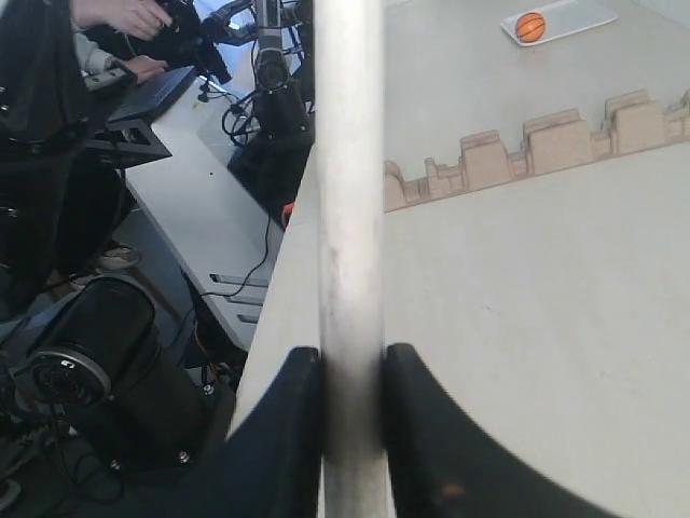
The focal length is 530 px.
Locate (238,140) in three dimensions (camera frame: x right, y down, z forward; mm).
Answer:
(-242, -224, 1228)

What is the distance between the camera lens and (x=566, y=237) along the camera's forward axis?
1.901 ft

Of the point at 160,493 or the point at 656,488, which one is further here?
the point at 160,493

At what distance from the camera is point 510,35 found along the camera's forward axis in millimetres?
1157

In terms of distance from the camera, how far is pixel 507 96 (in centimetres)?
91.2

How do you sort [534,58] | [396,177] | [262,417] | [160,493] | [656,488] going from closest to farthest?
[262,417]
[656,488]
[160,493]
[396,177]
[534,58]

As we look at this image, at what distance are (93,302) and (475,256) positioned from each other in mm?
393

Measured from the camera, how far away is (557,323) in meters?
0.489

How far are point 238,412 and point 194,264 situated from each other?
936 millimetres

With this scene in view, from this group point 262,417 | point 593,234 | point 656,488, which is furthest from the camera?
point 593,234

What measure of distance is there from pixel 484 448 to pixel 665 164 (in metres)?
0.667

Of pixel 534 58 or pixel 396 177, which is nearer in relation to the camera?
pixel 396 177

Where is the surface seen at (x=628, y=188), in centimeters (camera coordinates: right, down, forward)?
(32.6, -5.7, 61.4)

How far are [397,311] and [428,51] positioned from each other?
34.08 inches

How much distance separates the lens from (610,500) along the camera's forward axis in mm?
356

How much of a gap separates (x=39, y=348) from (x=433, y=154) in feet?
1.979

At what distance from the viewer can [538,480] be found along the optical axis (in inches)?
2.67

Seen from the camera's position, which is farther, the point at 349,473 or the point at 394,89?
the point at 394,89

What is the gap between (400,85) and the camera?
1.132 meters

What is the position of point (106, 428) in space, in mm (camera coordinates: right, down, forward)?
(-195, 157, 441)

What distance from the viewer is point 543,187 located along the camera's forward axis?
669 millimetres

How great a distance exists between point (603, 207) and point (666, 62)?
39.0 cm

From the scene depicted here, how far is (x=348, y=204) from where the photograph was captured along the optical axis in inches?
4.05
